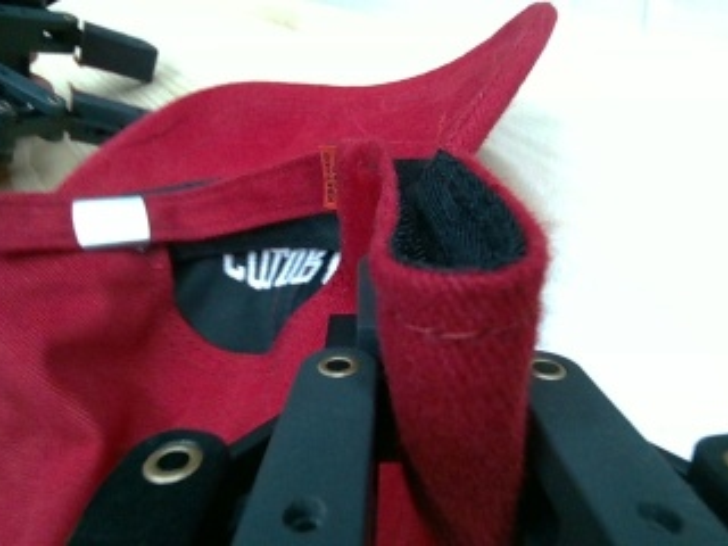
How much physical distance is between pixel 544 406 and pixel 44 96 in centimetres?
24.0

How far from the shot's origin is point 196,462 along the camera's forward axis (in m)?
0.06

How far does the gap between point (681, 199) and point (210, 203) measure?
0.554 feet

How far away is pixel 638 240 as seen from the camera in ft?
0.54

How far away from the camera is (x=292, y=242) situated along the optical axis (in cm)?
18.9

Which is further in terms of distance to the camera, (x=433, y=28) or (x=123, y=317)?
(x=433, y=28)

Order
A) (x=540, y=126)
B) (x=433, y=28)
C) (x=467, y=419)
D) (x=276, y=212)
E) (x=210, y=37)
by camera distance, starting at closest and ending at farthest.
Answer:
1. (x=467, y=419)
2. (x=276, y=212)
3. (x=540, y=126)
4. (x=433, y=28)
5. (x=210, y=37)

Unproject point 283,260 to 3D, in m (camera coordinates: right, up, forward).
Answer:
(-0.031, 0.005, 0.188)

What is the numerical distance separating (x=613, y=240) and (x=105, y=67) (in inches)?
10.93

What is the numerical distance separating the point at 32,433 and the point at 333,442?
0.14 meters

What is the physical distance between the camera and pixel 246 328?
18.0 cm

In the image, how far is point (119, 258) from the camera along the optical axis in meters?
0.18

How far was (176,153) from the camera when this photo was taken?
0.732 ft

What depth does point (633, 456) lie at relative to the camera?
0.06 metres

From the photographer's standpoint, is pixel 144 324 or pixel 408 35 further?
pixel 408 35

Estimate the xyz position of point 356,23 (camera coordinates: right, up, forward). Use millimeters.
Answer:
(-5, 147, 288)

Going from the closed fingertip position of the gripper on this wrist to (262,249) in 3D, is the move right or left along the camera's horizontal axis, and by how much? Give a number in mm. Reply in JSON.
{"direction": "left", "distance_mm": 49}

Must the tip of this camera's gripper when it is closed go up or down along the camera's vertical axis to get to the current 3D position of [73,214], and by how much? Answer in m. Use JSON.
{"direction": "up", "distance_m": 0.025}

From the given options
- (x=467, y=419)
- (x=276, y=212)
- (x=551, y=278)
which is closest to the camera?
(x=467, y=419)

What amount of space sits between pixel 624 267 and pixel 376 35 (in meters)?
0.19

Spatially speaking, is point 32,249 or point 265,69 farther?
point 265,69

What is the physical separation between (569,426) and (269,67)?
0.27m

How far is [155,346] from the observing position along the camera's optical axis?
0.18 metres

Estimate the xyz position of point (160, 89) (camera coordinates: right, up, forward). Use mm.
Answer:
(-123, 110, 295)

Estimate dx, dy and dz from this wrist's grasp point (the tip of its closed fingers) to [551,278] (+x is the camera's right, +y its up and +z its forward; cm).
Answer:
(5.3, 0.2, 5.2)

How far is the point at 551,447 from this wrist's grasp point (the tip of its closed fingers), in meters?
0.05

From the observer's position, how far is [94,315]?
0.564 feet
